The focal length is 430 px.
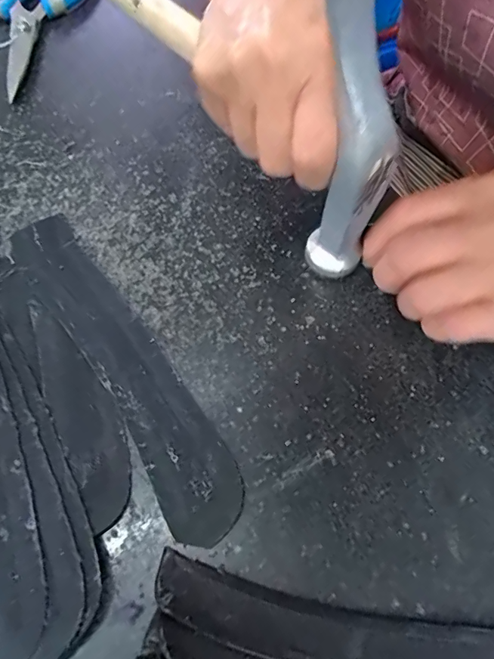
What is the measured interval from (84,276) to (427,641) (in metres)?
0.226

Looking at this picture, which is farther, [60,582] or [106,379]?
[106,379]

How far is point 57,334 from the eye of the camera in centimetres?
22.3

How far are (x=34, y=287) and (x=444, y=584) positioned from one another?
0.237m

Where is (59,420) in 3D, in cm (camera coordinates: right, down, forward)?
(-8.7, 4.2, 20.5)

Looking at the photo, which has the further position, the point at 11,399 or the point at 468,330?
the point at 11,399

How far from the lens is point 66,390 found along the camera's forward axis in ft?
0.695

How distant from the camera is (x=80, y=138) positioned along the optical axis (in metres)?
0.283

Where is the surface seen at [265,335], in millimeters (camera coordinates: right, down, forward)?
(10, 3, 222)

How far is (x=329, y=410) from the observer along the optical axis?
20.4 cm

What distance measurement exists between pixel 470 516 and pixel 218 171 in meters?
0.228

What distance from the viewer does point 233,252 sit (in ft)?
0.796

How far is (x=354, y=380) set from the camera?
20.9 centimetres

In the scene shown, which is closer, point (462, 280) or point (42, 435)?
point (462, 280)

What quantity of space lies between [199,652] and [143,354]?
12.4 cm

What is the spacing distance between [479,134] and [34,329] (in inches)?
11.12

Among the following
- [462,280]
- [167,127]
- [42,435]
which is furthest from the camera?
[167,127]

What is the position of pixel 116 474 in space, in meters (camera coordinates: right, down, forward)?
(-0.058, 0.064, 0.195)

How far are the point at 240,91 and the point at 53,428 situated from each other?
0.561 feet

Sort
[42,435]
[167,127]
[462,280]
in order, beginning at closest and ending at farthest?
[462,280] < [42,435] < [167,127]

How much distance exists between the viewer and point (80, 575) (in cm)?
17.4

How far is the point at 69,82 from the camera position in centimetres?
30.2

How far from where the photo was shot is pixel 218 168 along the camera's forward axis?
0.269 metres
